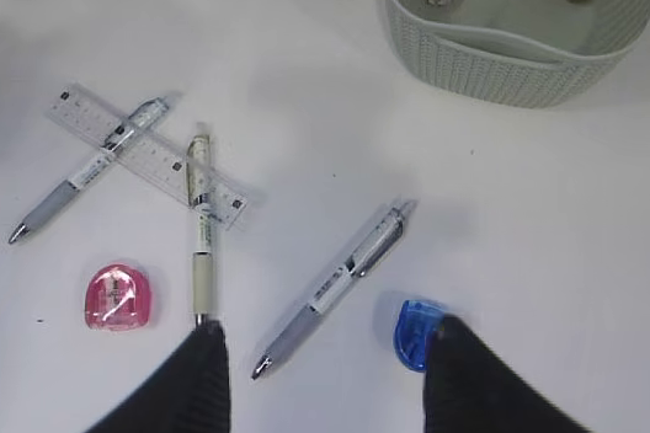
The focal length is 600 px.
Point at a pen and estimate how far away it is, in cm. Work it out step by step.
Position in the image: (388, 231)
Opposite edges: (254, 379), (414, 202)
Size in the image = √((414 - 254)² + (379 - 202)²) = 239 px
Actual size ≈ 15.2 cm
Distance from the camera = focal length · actual size / size in the image = 600 · 15.2 / 239 = 38.2 cm
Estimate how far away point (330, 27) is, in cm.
44.5
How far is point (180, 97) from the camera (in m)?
0.436
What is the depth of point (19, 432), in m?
0.377
